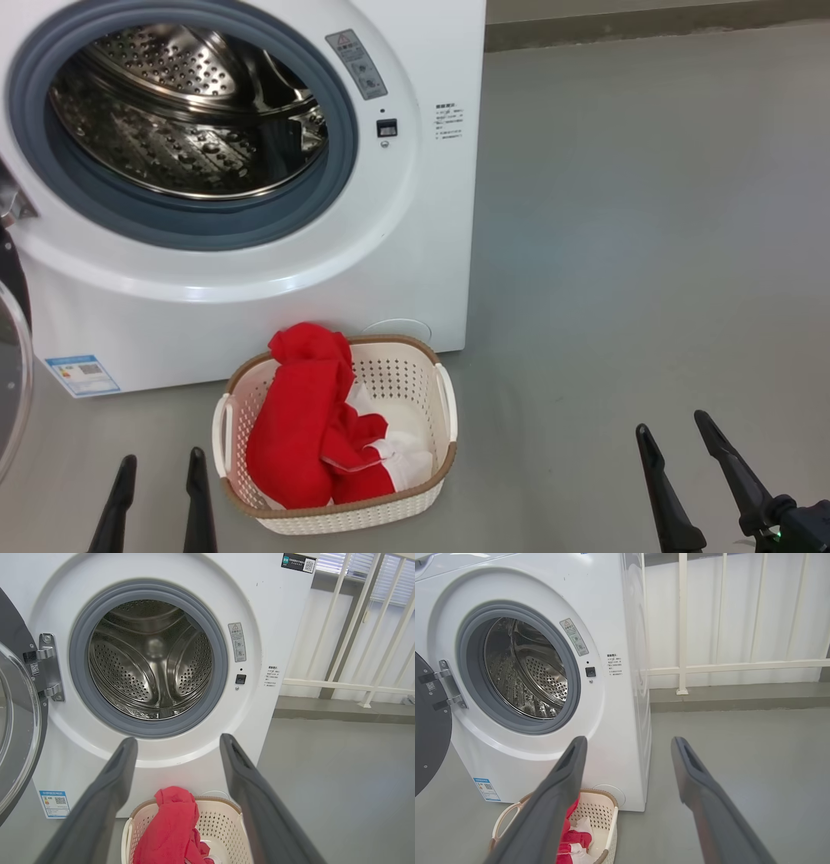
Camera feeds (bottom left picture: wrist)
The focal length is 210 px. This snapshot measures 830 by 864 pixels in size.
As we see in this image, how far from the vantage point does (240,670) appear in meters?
0.452

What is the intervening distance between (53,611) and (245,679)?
0.383m

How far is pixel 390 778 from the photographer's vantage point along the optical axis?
96.7 cm

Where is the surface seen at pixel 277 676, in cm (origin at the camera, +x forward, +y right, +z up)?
(45.7, 14.5, 6.7)

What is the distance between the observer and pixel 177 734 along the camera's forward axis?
1.614 ft

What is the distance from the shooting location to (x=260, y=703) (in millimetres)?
477

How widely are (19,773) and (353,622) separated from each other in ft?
5.201

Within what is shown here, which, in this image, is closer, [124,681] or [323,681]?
[124,681]

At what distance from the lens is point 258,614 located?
39.3 centimetres

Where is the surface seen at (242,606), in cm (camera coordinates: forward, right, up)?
(39.1, 6.4, 18.7)

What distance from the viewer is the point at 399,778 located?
0.977 meters

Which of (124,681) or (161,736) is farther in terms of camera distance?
(124,681)

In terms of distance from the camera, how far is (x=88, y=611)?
0.336m

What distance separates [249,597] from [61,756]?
0.498m

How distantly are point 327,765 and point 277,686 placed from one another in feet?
2.335

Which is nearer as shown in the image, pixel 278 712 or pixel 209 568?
pixel 209 568

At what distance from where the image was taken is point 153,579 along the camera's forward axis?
339 millimetres

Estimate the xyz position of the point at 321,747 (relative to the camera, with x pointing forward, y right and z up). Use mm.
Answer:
(1125, 571, -197)

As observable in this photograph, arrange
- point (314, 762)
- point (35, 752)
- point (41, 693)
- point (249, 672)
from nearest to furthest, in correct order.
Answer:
1. point (35, 752)
2. point (41, 693)
3. point (249, 672)
4. point (314, 762)

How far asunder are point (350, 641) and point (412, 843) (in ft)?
3.496

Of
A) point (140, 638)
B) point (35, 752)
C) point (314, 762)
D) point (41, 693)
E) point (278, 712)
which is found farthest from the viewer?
point (278, 712)

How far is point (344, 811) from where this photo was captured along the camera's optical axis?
75.8 centimetres

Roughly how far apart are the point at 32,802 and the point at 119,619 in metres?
0.597
